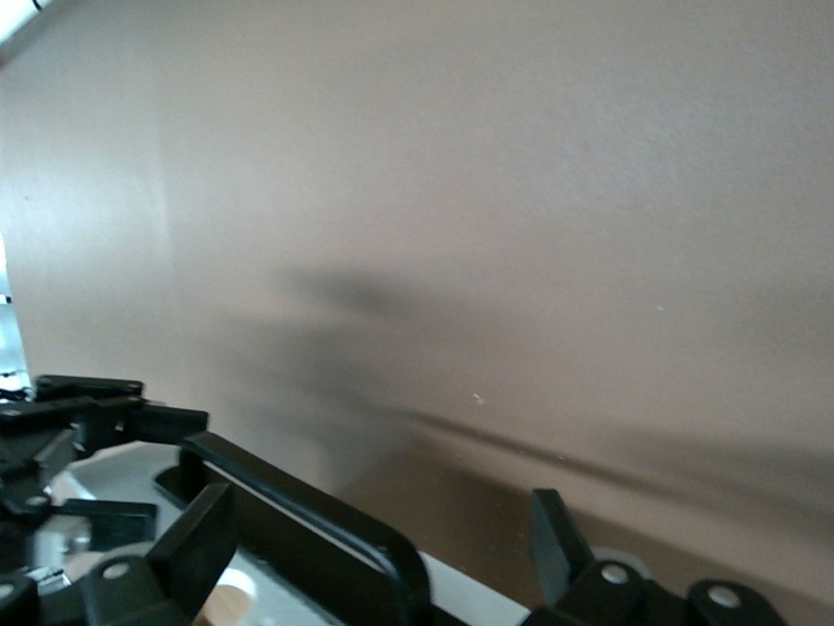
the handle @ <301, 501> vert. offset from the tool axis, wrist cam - Down: 2.0cm.
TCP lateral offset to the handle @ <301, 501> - Left: 3.7cm.
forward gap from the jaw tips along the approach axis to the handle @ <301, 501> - 3.8cm.
